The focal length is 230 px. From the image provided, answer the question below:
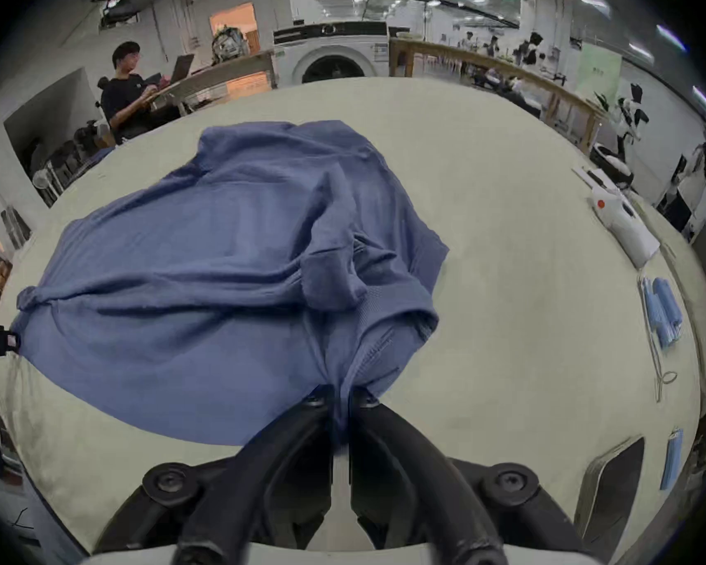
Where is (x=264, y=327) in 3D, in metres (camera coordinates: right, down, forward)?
(-0.070, 0.036, 0.177)

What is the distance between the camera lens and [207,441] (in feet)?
0.43

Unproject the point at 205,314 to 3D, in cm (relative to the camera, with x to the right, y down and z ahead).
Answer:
(-12.9, 2.8, 17.8)

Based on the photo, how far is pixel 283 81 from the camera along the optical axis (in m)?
0.92

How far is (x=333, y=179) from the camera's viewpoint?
23.4 centimetres

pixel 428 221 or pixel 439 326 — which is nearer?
pixel 439 326

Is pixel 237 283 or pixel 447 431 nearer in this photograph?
pixel 447 431

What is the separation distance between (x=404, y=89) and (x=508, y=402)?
2.195 ft

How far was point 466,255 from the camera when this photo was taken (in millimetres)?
153

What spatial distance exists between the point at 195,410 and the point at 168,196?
0.29 m

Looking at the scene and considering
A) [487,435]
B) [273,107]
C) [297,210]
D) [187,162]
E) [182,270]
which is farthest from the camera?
[273,107]

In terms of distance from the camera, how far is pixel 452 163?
0.22 meters

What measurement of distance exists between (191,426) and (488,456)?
0.677 feet

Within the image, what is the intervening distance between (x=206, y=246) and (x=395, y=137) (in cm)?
26.3

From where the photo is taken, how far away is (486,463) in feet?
0.27

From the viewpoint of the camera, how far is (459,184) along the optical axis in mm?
200

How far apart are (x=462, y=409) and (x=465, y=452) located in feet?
0.07

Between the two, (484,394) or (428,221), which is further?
(428,221)

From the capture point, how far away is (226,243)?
222mm

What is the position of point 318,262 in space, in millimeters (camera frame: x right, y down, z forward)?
(-25, -15, 171)

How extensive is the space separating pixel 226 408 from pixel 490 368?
18.1cm

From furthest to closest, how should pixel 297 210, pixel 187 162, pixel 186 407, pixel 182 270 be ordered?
pixel 187 162
pixel 297 210
pixel 182 270
pixel 186 407

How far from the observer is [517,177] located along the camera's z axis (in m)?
0.21
